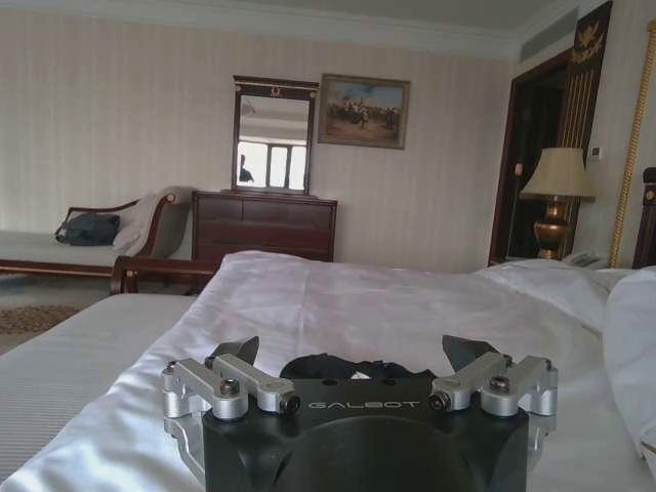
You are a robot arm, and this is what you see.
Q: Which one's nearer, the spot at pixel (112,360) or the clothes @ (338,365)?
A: That would be the clothes @ (338,365).
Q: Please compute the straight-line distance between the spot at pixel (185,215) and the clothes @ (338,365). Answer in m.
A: Around 3.04 m.
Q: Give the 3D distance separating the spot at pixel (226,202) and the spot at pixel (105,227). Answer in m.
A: My estimate is 0.97 m.
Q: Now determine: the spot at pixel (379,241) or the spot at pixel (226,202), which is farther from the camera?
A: My answer is the spot at pixel (379,241).
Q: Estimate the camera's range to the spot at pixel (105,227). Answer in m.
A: Depth: 3.18 m.
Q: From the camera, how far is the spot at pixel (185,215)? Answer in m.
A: 3.35 m.
